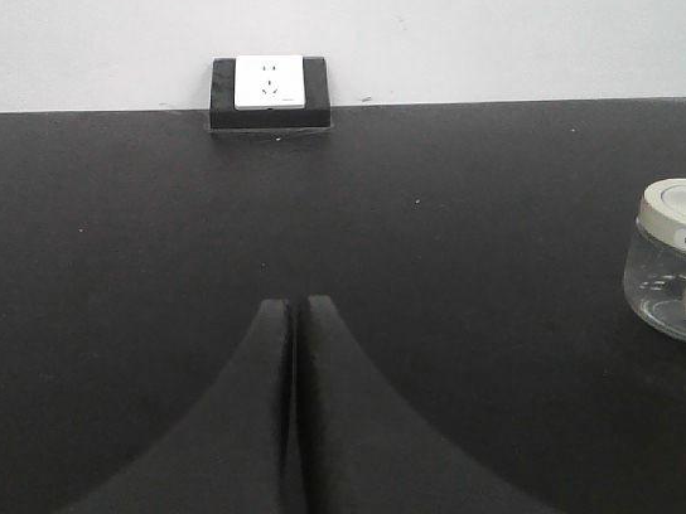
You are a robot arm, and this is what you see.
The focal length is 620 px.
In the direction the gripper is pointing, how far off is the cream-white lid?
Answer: About 215 millimeters.
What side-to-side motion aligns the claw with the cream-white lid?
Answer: Right 218 millimeters.
